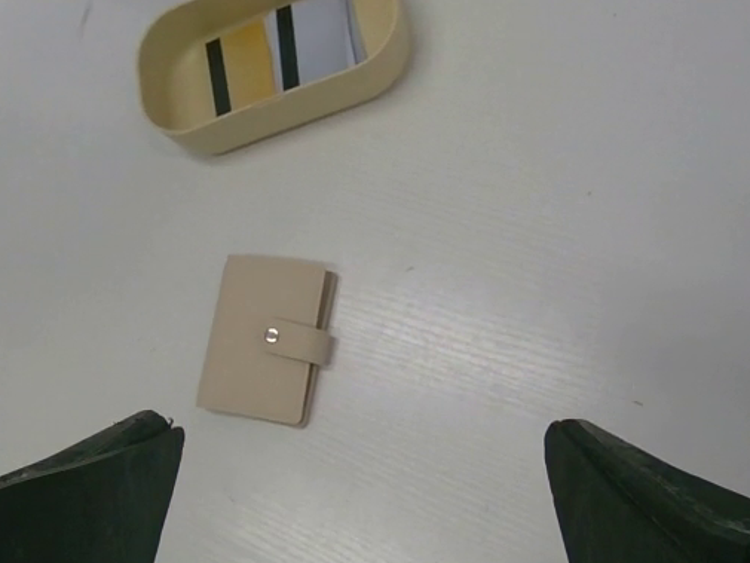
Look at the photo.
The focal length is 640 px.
Relative to the gripper, the card holder at (268, 351) is on the left.
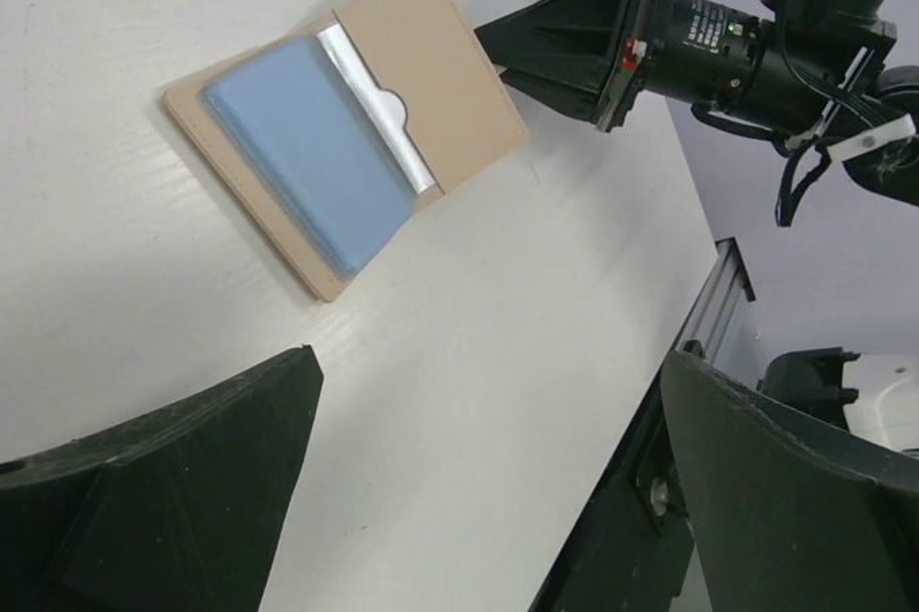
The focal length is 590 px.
Relative to the gripper, the pale blue VIP card at (285, 108) is on the left.
